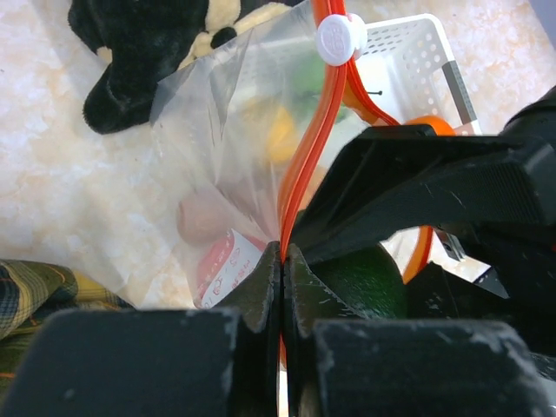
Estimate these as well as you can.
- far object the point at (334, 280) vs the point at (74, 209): the point at (74, 209)
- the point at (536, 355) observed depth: 13.1 centimeters
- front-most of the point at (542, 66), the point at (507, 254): the point at (507, 254)
